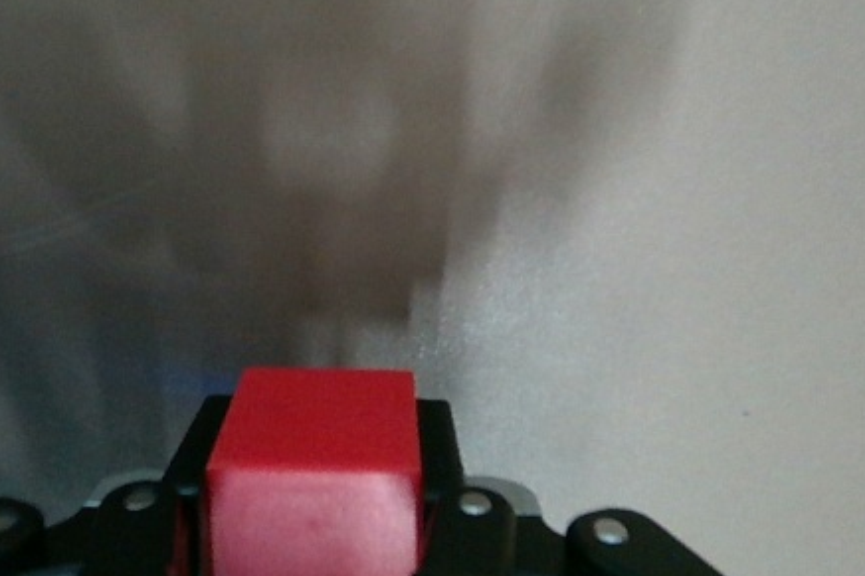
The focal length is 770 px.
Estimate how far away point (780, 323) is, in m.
0.178
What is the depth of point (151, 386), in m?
0.198
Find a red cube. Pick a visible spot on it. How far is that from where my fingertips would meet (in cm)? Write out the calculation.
Where the fingertips would meet: at (326, 476), depth: about 16.4 cm
Red cube: at (315, 515), depth: about 11.2 cm
Forward = object depth - fingertip depth = 11.2 - 16.4 = -5.2 cm
Right of the fingertips: about 0.2 cm
Down from the fingertips: about -1.4 cm
Straight-line distance = sqrt(forward^2 + right^2 + down^2) = sqrt((-5.2)^2 + 0.2^2 + (-1.4)^2) = 5.4 cm
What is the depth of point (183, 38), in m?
0.162
